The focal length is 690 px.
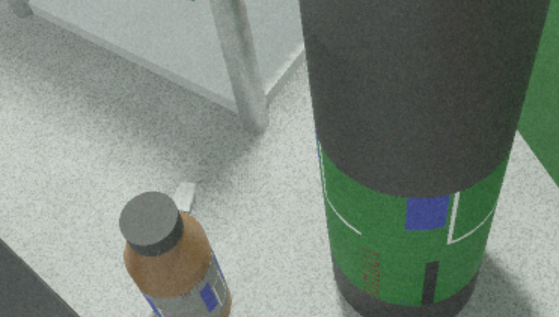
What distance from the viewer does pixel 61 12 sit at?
583mm

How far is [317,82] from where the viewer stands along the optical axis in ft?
0.871

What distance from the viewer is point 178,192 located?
480 mm

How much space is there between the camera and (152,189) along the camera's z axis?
1.610 ft

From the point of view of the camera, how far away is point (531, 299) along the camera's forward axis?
1.381 feet

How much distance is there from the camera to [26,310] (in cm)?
44.2

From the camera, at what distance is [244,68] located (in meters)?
0.446
